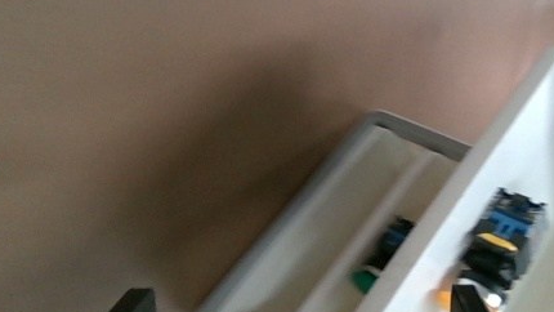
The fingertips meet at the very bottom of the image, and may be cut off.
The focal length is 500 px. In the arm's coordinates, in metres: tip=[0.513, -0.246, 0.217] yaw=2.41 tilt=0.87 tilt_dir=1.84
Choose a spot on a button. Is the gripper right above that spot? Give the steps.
Button: at (503, 239)
Spot straight below the gripper: (57, 87)
Gap right in the picture ≈ 0.166 m
Gap up in the picture ≈ -0.095 m
Picture right, in the arm's axes = (cos(yaw), sin(yaw)) = (cos(2.41), sin(2.41)) = (-0.744, 0.668)
Picture up, in the arm's axes = (-sin(yaw), cos(yaw)) = (-0.668, -0.744)
Move = gap right · picture right + gap up · picture up = 0.166 · (-0.744, 0.668) + (-0.095) · (-0.668, -0.744) = (-0.060, 0.182) m
Goal = tip + move = (0.513, -0.246) + (-0.060, 0.182) = (0.453, -0.064) m
Length of the move = √((-0.060)² + 0.182²) = 0.192 m
Lined up (within 0.02 m)? 0.192 ≥ 0.02, so no
